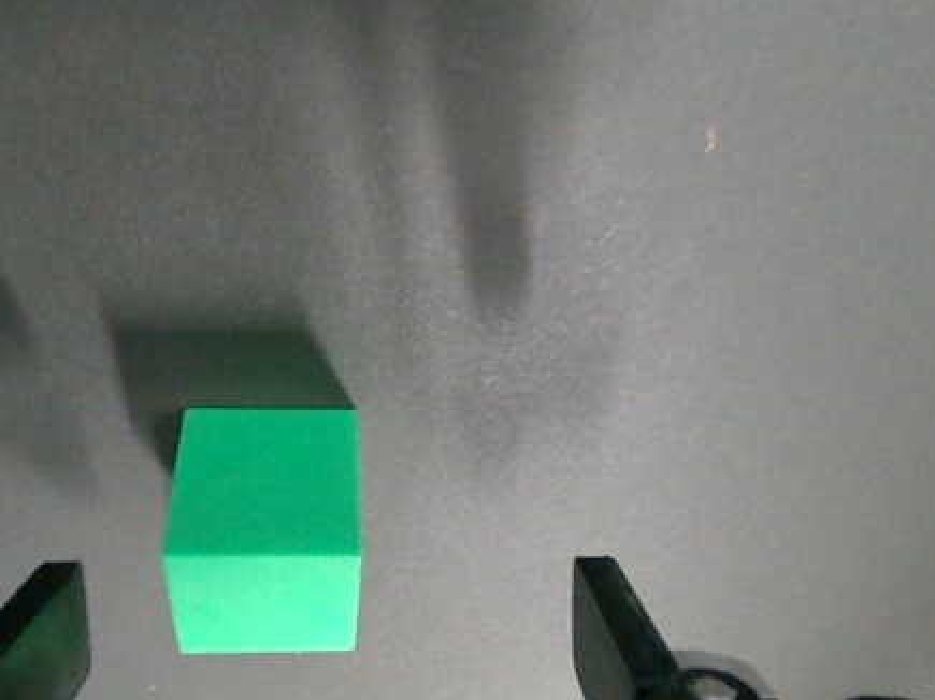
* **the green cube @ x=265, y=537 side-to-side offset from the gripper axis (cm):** 1.1 left
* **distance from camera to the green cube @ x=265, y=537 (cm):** 14.8
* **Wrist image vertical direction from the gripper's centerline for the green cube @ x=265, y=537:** up
